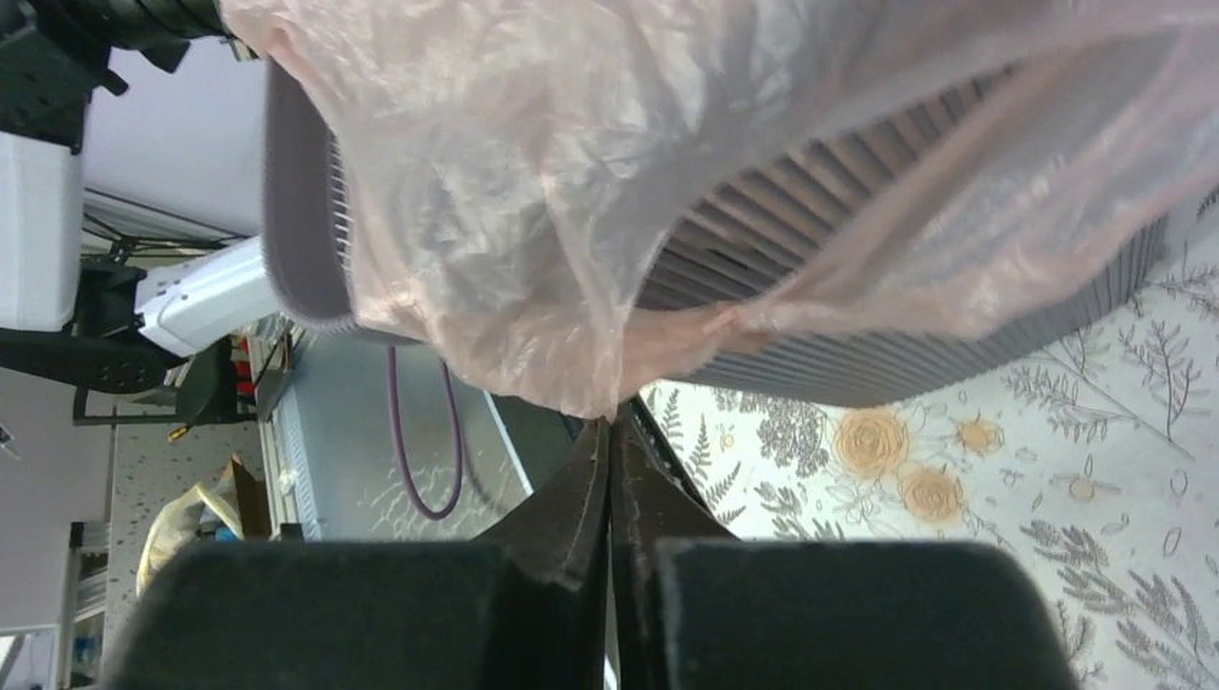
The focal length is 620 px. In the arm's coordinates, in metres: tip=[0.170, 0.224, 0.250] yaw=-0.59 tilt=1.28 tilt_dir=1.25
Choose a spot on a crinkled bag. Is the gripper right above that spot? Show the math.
Crinkled bag: pixel (544, 121)
Going straight down, the gripper lands at: (926, 488)
Error right in the picture ≈ 0.033 m, ignoring height (the point only appears left of the landing spot because of the viewpoint)
Error up in the picture ≈ 0.040 m
Picture right, in the arm's axes = (cos(yaw), sin(yaw)) = (cos(-0.59), sin(-0.59)) = (0.831, -0.556)
Picture up, in the arm's axes = (-sin(yaw), cos(yaw)) = (0.556, 0.831)
Move = error right * picture right + error up * picture up = 0.033 * (0.831, -0.556) + 0.040 * (0.556, 0.831) = (0.050, 0.015) m
New position = tip + move = (0.170, 0.224) + (0.050, 0.015) = (0.220, 0.239) m
Length of the move = sqrt(0.050^2 + 0.015^2) = 0.052 m
Lined up (within 0.02 m)? 0.052 >= 0.02, so no
